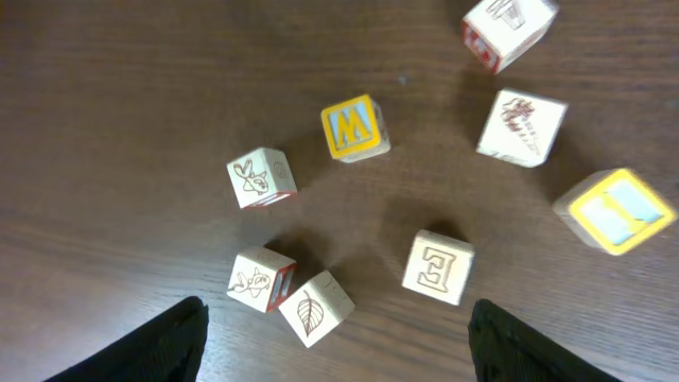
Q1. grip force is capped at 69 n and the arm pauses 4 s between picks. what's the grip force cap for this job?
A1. 69 n

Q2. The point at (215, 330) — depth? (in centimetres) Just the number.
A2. 26.2

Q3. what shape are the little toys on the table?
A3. they're cube-shaped.

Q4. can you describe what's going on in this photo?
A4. several small toy blocks are scattered over a dark brown wood-grain surface. most are white with pictures or letters on them, and a couple have yellow frames on top. two dark gripper fingers poke in at the bottom edge.

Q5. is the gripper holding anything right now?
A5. no, there's nothing between its fingers.

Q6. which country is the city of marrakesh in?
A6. marrakesh is in morocco.

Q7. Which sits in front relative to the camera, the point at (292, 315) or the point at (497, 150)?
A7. point at (497, 150)

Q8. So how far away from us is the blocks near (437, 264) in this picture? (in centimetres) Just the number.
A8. 18.2

